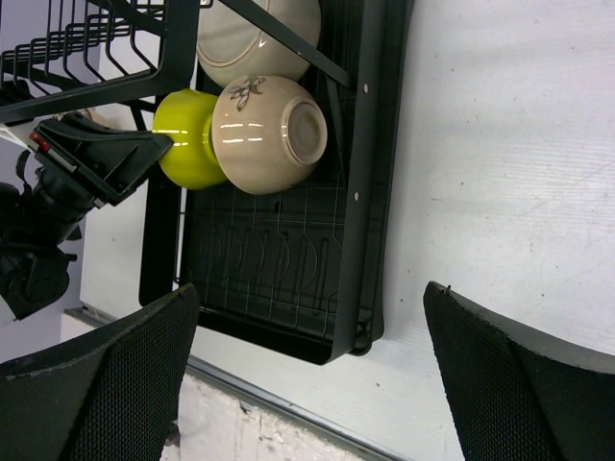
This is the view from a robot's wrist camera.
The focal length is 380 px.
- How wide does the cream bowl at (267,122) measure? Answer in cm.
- 10.4 cm, roughly.
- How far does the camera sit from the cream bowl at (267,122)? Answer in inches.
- I'd say 12.4 in.
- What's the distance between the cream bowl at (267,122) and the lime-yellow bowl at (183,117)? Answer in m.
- That's roughly 0.116 m.
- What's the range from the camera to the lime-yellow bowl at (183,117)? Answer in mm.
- Its depth is about 379 mm.
